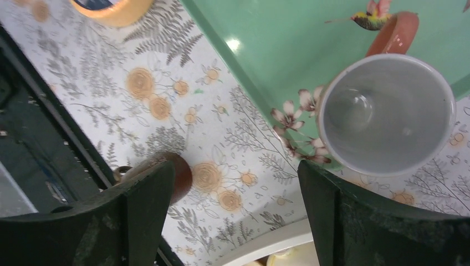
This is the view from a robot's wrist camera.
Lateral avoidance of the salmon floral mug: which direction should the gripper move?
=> left
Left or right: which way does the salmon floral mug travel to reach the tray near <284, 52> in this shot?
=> left
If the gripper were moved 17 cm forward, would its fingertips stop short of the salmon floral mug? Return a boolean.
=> False
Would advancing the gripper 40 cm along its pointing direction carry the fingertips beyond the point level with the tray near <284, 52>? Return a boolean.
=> True
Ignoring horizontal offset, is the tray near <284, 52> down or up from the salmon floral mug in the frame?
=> up
